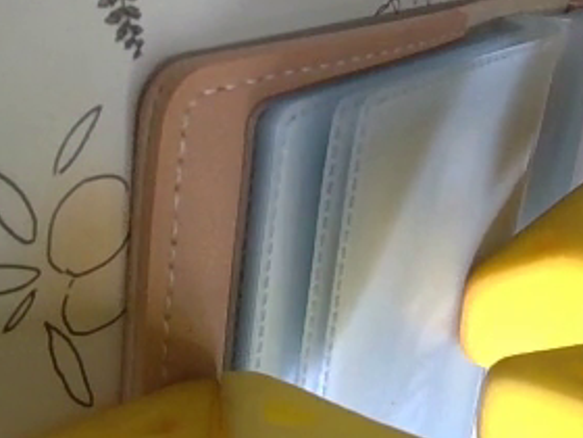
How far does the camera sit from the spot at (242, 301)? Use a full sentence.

The camera sees the spot at (242, 301) at a depth of 9.3 cm.

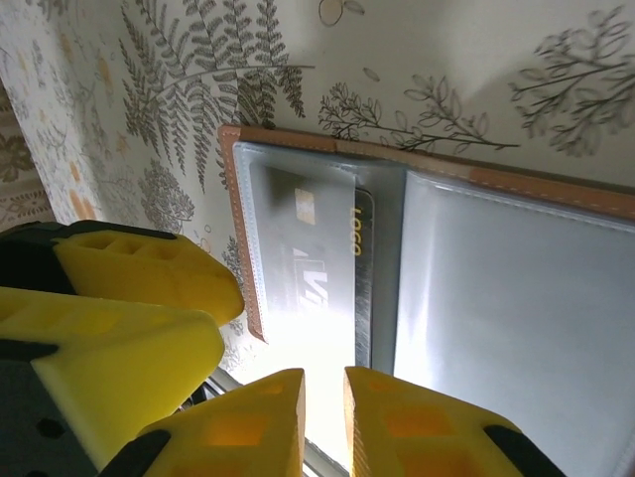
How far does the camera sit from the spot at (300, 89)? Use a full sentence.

The camera sees the spot at (300, 89) at a depth of 12.4 cm.

